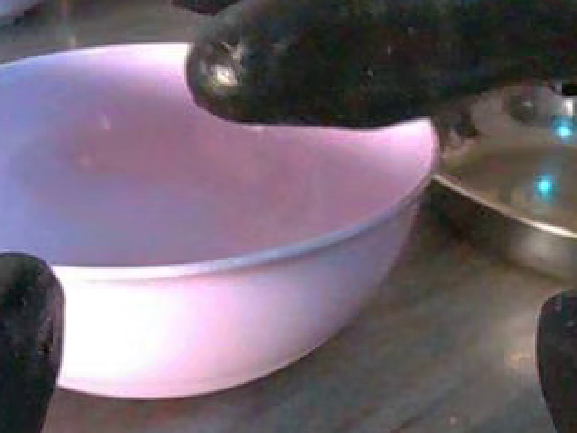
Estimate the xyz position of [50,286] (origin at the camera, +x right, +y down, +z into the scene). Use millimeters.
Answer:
(-30, 9, 91)

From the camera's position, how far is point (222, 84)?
0.340 feet

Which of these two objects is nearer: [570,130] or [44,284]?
[44,284]

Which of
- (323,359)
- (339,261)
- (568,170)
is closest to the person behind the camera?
(339,261)

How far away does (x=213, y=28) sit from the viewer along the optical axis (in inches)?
4.28

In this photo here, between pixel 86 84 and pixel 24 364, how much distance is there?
0.581 ft

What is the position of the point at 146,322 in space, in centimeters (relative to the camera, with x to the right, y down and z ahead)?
(-2.7, 2.1, 14.2)

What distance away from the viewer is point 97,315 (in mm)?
140

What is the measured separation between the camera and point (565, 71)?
11.3 cm

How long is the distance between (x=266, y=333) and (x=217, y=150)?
11.4 centimetres

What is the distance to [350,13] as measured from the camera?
103 millimetres

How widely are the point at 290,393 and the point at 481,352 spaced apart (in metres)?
0.056

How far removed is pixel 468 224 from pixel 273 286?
0.396 ft

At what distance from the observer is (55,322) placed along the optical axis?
93 millimetres

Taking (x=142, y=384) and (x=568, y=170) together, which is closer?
(x=142, y=384)

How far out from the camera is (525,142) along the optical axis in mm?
310

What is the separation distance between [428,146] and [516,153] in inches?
5.09

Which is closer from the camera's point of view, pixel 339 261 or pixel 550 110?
pixel 339 261

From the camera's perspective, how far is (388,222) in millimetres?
157

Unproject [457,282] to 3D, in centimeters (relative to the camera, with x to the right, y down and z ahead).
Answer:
(5.3, 2.1, 23.4)

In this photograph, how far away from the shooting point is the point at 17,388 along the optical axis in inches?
3.09

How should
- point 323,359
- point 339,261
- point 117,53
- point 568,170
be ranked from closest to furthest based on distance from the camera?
1. point 339,261
2. point 323,359
3. point 117,53
4. point 568,170
